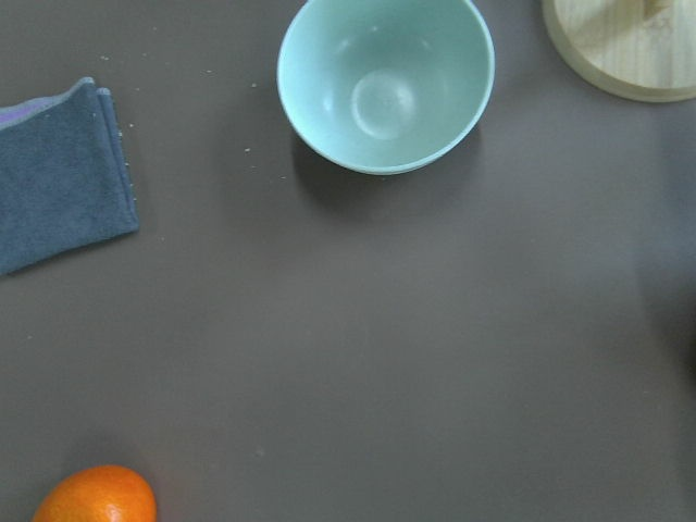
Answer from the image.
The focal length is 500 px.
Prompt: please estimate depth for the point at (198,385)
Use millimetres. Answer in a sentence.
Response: Measured from the camera, the point at (198,385) is 363 millimetres away.

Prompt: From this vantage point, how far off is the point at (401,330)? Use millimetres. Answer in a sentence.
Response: Measured from the camera, the point at (401,330) is 348 millimetres away.

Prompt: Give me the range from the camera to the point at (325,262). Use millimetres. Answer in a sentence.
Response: From the look of it, the point at (325,262) is 361 millimetres from the camera.

